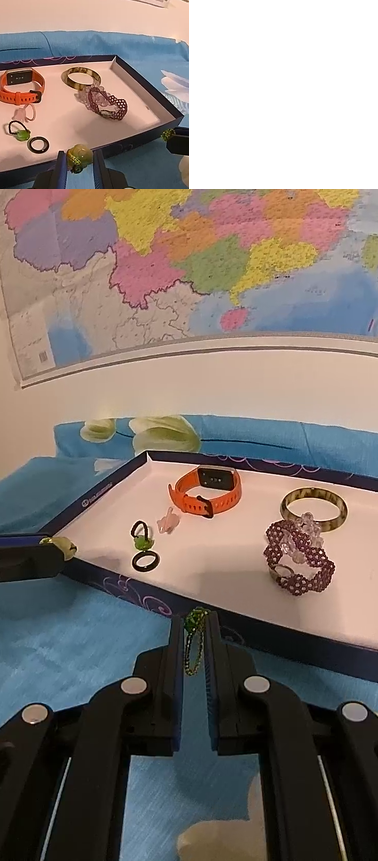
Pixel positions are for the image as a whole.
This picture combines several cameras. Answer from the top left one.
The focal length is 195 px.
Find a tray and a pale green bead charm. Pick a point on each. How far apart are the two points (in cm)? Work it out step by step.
Tray: pixel (1, 181), depth ≈ 15.4 cm
Pale green bead charm: pixel (80, 154), depth ≈ 12.3 cm
Gap in the image plane ≈ 7.9 cm
Depth gap = 15.4 - 12.3 = 3.1 cm
Straight-line distance = √(gap in the image plane² + depth gap²) = √(7.9² + 3.1²) = 8.5 cm
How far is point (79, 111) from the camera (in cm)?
26.9
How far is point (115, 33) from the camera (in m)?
0.449
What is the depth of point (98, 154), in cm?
11.5
